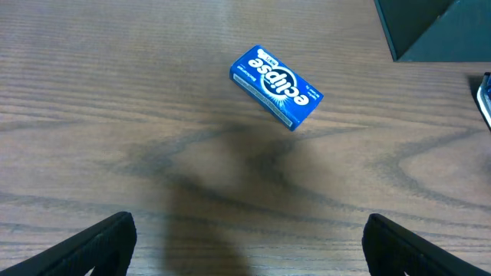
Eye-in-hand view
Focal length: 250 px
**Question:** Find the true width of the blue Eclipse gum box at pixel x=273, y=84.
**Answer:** approximately 39 millimeters

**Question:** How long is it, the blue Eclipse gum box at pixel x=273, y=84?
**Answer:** approximately 76 millimeters

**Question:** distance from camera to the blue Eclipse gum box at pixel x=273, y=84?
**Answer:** approximately 209 millimeters

